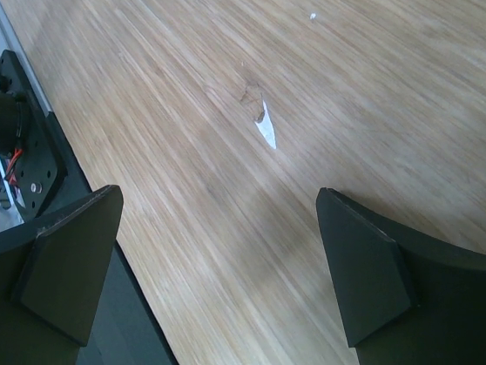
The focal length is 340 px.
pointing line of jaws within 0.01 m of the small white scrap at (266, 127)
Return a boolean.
False
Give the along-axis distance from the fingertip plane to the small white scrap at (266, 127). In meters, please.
0.041 m.
